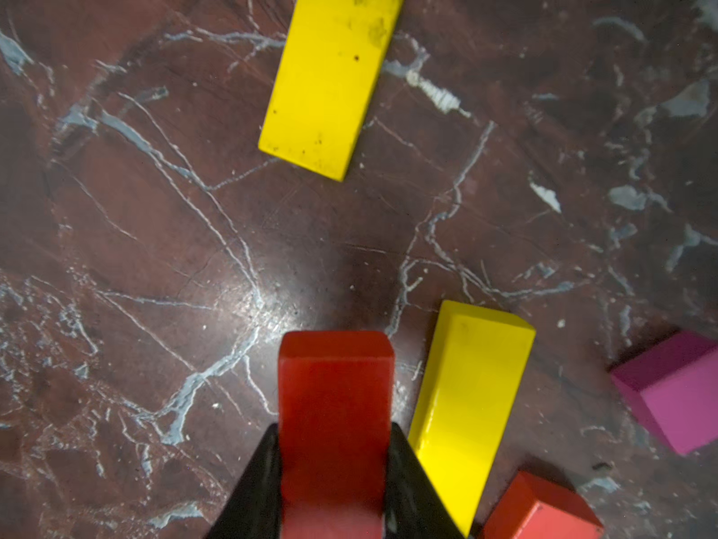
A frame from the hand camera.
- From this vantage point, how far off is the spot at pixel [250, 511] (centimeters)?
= 6.2
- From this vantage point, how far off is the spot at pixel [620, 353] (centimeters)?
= 13.1
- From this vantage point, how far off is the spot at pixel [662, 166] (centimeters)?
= 11.5
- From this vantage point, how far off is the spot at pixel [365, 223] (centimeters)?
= 11.7
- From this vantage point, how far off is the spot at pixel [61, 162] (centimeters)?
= 11.0
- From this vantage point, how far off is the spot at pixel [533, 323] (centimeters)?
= 12.8
